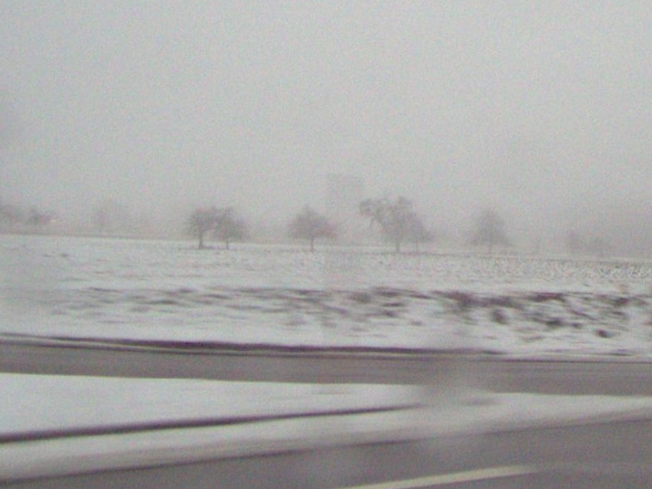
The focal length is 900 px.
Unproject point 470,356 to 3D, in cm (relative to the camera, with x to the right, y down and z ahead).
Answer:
(263, 194, 1599)

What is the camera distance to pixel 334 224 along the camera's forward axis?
9.47 m

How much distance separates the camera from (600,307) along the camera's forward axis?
2158 cm

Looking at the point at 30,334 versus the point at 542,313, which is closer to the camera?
the point at 30,334

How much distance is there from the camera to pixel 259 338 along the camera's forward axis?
643 inches

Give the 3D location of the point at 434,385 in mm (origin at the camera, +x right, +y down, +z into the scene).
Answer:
(1200, 1480, 9720)

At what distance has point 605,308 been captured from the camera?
2166 centimetres

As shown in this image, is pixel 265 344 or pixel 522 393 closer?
pixel 522 393

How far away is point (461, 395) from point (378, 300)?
35.4 feet

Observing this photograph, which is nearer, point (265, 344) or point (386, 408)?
point (386, 408)

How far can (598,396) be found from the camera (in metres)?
10.2

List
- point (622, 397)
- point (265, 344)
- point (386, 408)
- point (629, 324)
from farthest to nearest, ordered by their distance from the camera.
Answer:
point (629, 324), point (265, 344), point (622, 397), point (386, 408)

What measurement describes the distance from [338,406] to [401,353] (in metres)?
6.84

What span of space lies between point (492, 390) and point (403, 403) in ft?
5.47

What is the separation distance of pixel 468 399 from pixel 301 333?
7248 millimetres

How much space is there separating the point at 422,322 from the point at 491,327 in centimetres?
154

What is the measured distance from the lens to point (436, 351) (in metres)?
15.9

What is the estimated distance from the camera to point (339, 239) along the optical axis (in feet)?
30.9

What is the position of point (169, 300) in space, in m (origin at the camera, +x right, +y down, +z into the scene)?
(-3.37, 1.18, 20.24)

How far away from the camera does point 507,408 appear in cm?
913

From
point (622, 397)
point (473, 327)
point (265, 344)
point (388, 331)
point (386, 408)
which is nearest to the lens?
point (386, 408)

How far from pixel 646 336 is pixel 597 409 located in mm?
10730

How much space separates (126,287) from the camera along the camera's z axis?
818 inches
